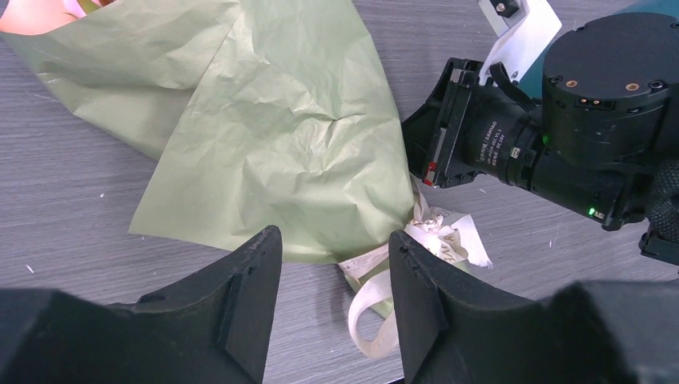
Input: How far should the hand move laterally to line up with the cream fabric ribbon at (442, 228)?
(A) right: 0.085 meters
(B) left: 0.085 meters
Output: A
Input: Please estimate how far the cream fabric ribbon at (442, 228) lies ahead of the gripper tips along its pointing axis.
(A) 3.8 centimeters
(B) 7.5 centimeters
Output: B
